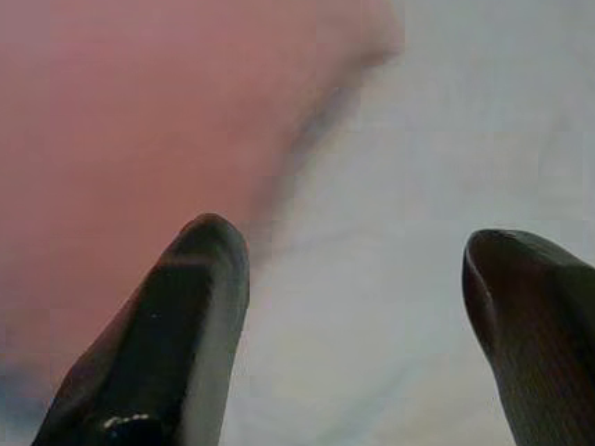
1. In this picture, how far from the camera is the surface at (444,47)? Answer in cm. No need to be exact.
I'd estimate 51 centimeters.
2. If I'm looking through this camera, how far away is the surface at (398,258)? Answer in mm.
It's roughly 305 millimeters from the lens.
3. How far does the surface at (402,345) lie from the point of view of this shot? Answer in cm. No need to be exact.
26 centimeters or so.
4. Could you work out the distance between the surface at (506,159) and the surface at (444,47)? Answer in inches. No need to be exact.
Roughly 7 inches.
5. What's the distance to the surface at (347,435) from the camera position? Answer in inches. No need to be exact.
9 inches from the camera.
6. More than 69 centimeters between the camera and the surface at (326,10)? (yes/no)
no
